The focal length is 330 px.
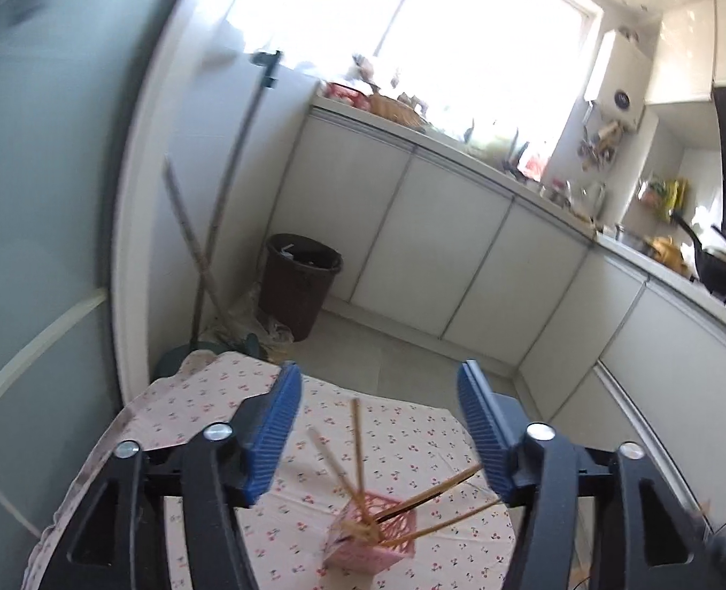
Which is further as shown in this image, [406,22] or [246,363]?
[406,22]

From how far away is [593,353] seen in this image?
0.907 m

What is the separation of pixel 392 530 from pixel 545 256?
1158 millimetres

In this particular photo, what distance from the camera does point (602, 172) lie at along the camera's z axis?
1.411m

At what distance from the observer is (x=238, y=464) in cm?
7.3

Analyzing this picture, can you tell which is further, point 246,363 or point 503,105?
point 503,105

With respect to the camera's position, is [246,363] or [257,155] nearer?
[246,363]

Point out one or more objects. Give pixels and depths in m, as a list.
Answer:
- pink holder (371, 537): 0.269 m

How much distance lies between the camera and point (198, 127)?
501 mm

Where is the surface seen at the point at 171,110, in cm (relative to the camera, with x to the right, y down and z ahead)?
(-21.0, -19.6, 27.1)

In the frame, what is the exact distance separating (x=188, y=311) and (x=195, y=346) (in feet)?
0.376

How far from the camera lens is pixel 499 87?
139.9cm

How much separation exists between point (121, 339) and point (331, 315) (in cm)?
103.4

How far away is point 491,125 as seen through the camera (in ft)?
4.051

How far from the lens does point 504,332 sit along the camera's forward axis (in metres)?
1.295

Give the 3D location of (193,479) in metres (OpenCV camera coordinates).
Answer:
(-0.039, 0.042, 0.060)

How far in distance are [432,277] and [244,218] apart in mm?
709

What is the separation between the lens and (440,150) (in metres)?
1.039
